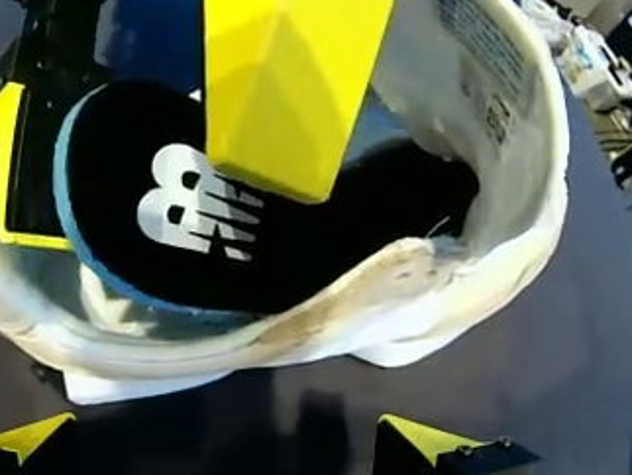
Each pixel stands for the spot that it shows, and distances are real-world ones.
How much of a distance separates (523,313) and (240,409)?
18.3cm

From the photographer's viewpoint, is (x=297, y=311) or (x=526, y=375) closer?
(x=297, y=311)

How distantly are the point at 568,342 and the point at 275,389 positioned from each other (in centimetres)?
20.6

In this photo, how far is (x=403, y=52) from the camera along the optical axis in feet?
0.341

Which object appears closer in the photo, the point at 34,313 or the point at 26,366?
the point at 34,313

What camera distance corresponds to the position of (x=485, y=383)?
217 millimetres

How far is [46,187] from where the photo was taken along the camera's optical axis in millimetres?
74

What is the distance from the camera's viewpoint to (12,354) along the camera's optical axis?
15.5 centimetres

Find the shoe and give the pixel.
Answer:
(472, 97)

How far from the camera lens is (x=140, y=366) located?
10.0cm

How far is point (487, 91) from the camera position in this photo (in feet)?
0.284

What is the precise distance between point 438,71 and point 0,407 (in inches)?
8.82

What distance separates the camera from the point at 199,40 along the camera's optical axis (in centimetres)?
25.4

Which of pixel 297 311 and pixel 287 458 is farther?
pixel 287 458

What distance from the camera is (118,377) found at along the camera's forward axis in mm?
103

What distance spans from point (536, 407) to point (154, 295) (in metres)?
0.245

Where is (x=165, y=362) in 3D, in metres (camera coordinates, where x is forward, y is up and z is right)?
(0.102, -0.033, -0.039)

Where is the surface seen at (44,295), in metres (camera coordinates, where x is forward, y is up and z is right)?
(0.089, -0.014, -0.069)
